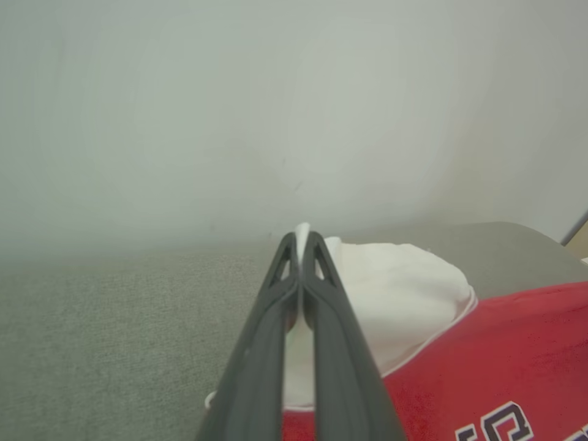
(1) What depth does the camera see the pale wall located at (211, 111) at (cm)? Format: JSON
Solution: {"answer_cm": 34.7}
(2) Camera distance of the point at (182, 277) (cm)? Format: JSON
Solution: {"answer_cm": 25.2}
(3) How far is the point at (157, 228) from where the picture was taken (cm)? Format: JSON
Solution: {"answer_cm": 39.2}
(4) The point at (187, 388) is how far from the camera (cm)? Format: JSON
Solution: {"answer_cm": 16.8}
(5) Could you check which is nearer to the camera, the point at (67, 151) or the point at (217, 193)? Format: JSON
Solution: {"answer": "point at (67, 151)"}
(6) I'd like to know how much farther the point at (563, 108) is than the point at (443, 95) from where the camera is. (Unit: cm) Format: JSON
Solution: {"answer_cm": 14.3}
